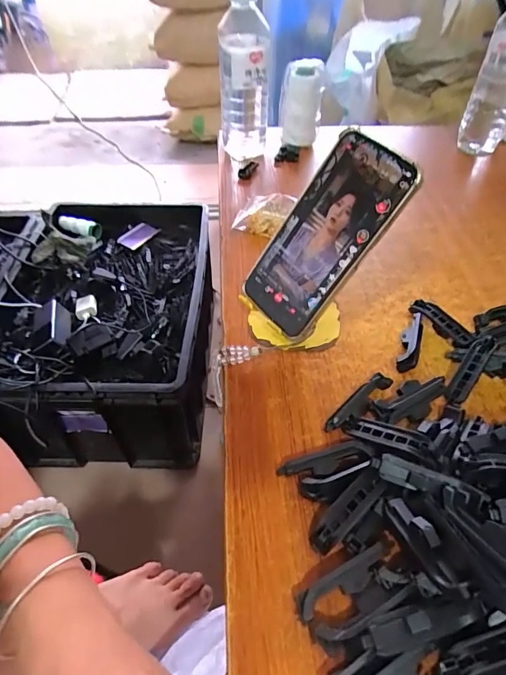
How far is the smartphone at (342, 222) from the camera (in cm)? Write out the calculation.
Edges: (387, 147), (271, 322)
Physical size parallel to the image plane ~ 17.7 cm
Size in the image = sqrt((387 - 271)**2 + (322 - 147)**2) = 210 px
Focal length ~ 420 px
Depth = focal length * physical size / size in the image = 420 * 17.7 / 210 = 35.4 cm
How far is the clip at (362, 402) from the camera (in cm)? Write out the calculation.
Edges: (329, 432), (385, 376)
Physical size parallel to the image plane ~ 6.6 cm
Size in the image = sqrt((385 - 329)**2 + (432 - 376)**2) = 79 px
Depth = focal length * physical size / size in the image = 420 * 6.6 / 79 = 35.1 cm
